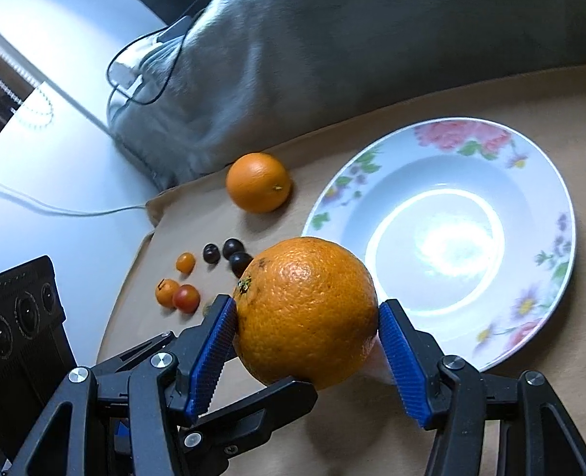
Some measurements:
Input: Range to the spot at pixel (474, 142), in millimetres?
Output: 167 mm
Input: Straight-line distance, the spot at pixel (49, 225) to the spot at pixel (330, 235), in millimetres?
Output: 495 mm
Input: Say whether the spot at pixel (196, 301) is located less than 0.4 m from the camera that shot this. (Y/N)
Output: Y
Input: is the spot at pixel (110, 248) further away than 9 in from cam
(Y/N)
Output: Y
